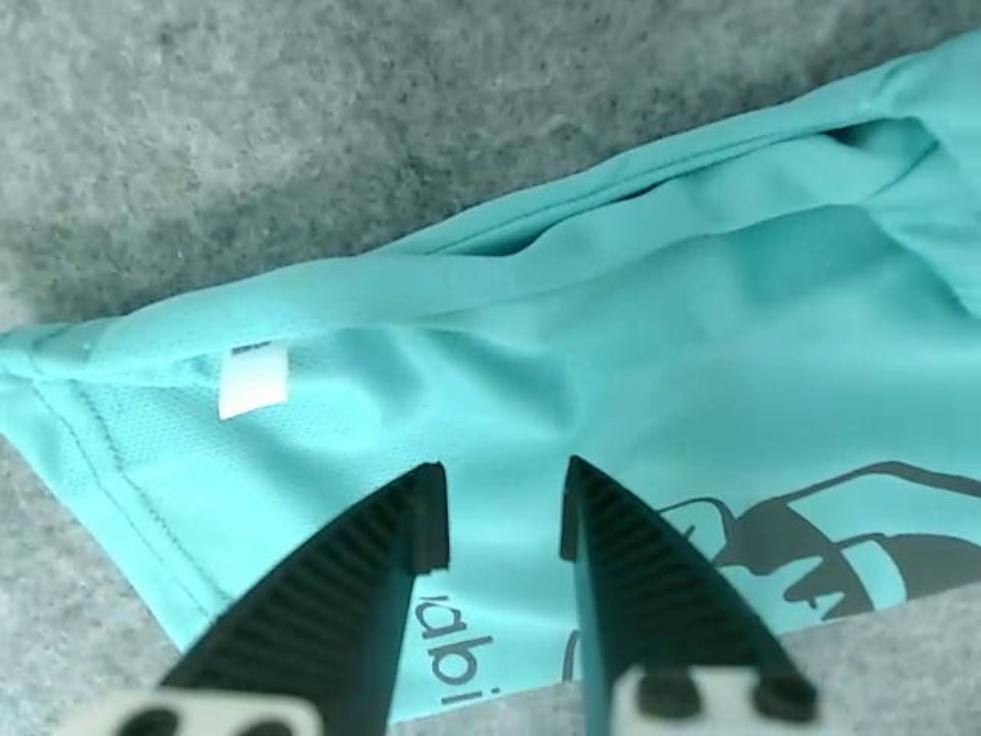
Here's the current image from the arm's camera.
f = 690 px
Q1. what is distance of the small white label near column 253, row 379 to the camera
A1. approx. 4.8 in

